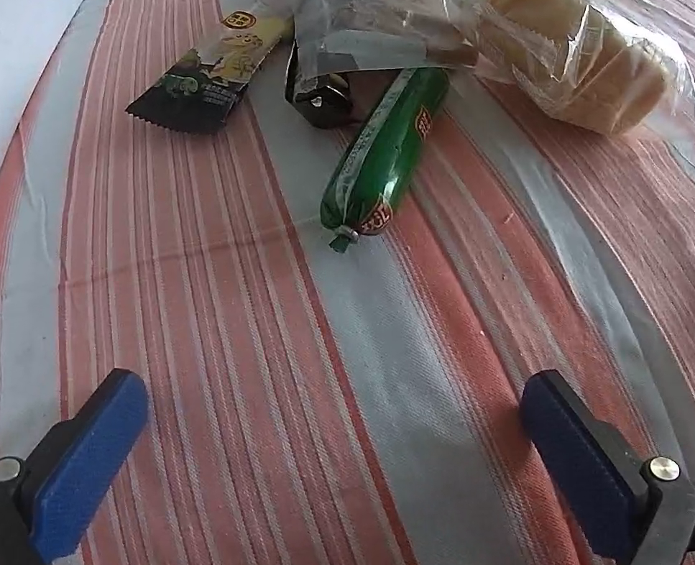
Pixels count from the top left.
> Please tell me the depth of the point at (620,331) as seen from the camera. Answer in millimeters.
Roughly 129 millimeters
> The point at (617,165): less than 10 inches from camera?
Yes
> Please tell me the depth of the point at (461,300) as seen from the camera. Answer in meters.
Roughly 0.135 meters
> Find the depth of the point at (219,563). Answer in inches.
Roughly 3.8 inches
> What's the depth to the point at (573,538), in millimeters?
Roughly 97 millimeters
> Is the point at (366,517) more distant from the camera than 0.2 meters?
No
